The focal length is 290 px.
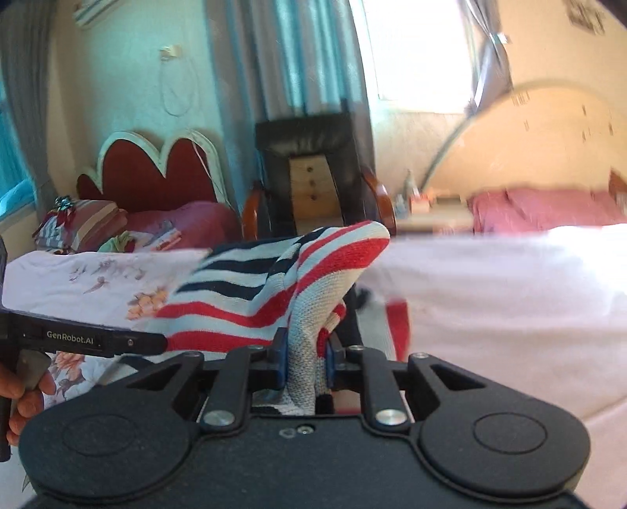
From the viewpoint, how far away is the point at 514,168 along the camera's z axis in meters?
1.236

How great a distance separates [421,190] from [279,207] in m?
0.778

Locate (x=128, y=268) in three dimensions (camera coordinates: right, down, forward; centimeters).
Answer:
(-31.8, 0.0, 44.9)

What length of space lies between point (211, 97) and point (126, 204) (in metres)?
0.981

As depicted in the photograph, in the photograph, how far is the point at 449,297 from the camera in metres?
0.282

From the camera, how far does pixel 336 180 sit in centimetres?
129.3

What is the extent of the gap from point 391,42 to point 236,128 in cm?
94.6

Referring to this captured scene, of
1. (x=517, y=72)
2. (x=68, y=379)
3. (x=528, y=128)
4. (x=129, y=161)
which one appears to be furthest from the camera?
(x=129, y=161)

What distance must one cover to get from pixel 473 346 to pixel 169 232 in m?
1.452

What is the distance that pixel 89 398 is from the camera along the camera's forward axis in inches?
2.10

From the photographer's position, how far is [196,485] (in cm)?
3.8

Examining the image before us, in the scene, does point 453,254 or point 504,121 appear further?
point 504,121

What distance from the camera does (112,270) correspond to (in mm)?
454

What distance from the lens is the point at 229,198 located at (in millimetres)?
1686

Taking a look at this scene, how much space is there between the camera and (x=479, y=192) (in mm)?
1363

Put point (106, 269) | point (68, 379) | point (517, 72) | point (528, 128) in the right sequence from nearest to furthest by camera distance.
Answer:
point (68, 379) < point (106, 269) < point (517, 72) < point (528, 128)

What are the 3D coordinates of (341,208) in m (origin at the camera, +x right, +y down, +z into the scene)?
(0.161, -0.280, 1.337)

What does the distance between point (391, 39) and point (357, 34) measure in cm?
21.2

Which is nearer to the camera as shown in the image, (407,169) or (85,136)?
(407,169)

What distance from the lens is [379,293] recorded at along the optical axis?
0.304 metres

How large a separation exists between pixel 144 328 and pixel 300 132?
3.837 feet

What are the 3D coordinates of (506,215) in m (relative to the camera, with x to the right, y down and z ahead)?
(0.949, -0.251, 1.132)

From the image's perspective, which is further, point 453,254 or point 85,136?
point 85,136
